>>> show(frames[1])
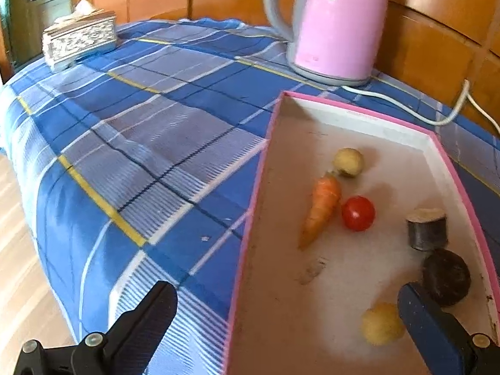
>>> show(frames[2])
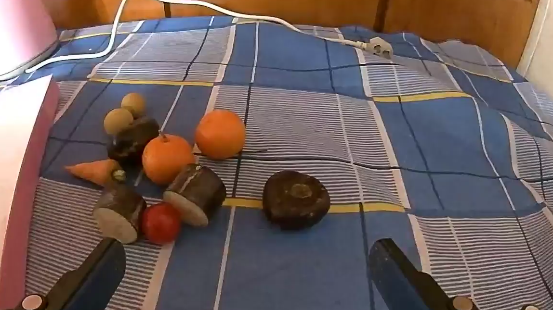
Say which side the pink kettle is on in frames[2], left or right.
left

